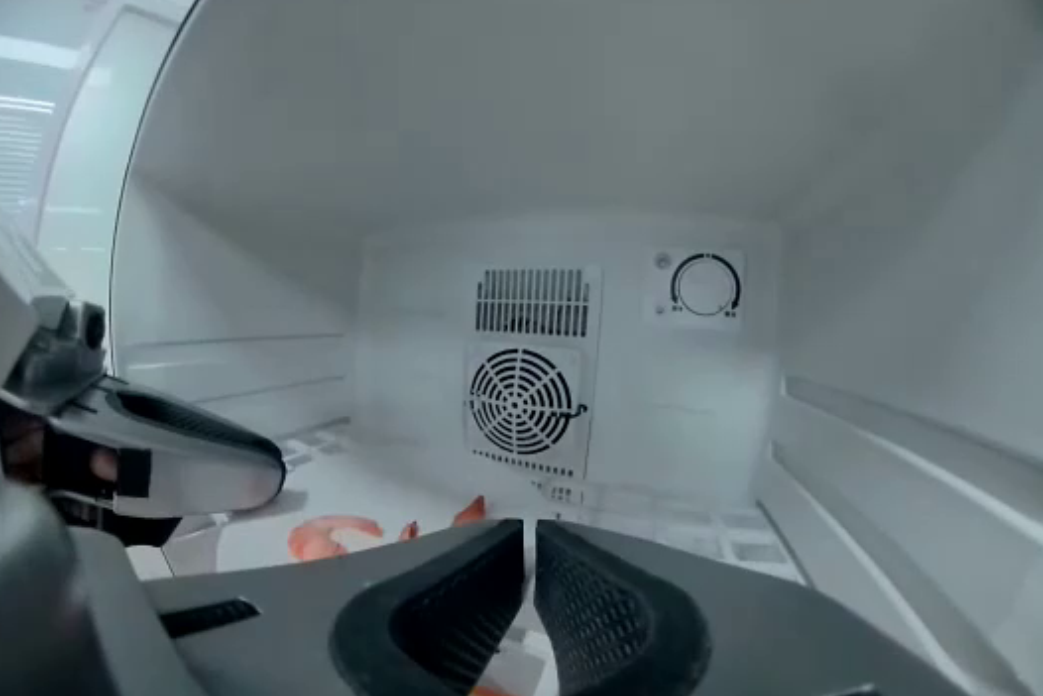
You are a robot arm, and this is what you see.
[request] How broad is the round fan grille? Tell me briefly.
[reply] About 7.9 cm across.
